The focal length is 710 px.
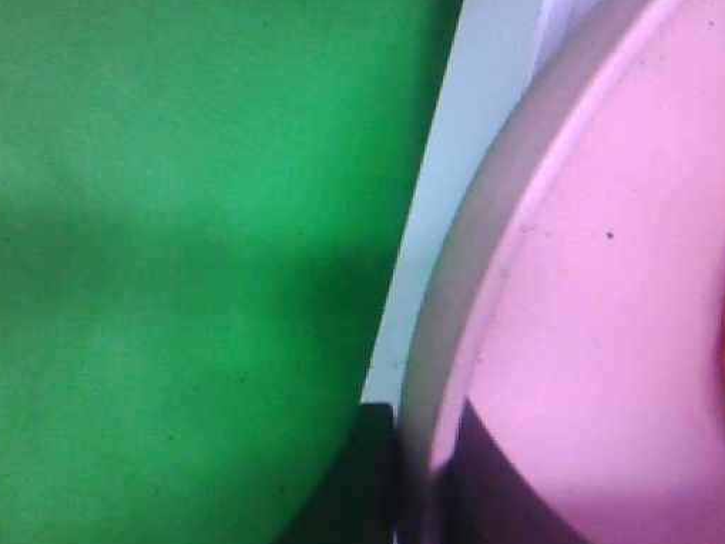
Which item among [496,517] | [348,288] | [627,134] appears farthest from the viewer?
[348,288]

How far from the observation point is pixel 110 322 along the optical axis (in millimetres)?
163

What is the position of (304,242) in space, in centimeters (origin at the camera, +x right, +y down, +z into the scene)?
(-1.5, -0.7, 18.0)

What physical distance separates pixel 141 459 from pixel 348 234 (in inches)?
2.91

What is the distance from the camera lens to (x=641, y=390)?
13.0 cm

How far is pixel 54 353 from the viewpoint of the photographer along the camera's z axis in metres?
0.159

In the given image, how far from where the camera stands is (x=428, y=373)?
0.095m

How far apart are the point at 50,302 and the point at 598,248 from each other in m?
0.113

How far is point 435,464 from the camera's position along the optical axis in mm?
95

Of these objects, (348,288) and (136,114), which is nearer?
(136,114)

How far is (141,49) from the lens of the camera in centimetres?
15.1

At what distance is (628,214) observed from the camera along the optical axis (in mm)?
120

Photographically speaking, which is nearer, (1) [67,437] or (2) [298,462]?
(1) [67,437]

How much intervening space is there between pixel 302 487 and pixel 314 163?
0.293ft

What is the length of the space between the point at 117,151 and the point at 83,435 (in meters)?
0.064

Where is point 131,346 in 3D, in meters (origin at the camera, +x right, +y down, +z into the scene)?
(-0.053, 0.017, 0.167)

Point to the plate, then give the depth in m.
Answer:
(596, 335), 0.124 m

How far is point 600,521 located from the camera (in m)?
0.131
